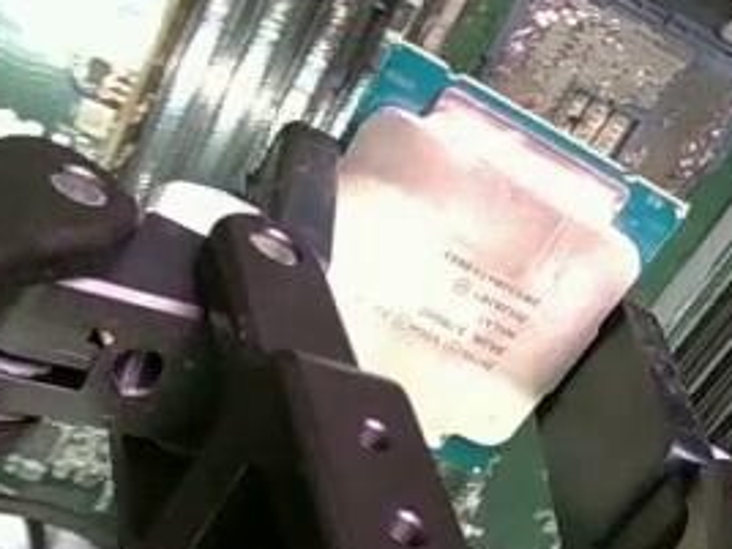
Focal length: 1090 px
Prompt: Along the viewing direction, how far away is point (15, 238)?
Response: 9.3 centimeters

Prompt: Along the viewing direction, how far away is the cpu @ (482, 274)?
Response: 14.6 centimeters

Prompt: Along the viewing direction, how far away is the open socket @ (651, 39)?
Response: 19.8 centimeters

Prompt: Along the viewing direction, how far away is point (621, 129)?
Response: 20.7 centimeters

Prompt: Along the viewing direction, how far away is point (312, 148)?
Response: 13.9 centimeters

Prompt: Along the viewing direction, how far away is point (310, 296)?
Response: 10.4 centimeters

